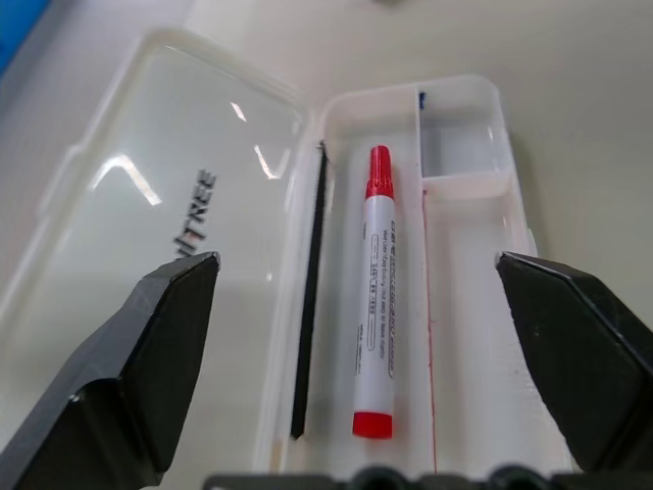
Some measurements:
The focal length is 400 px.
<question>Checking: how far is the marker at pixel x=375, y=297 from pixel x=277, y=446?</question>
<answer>2.7 inches</answer>
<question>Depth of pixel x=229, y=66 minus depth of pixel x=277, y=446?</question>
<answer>2.2 inches</answer>
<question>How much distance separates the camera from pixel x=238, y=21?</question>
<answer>12.2 inches</answer>
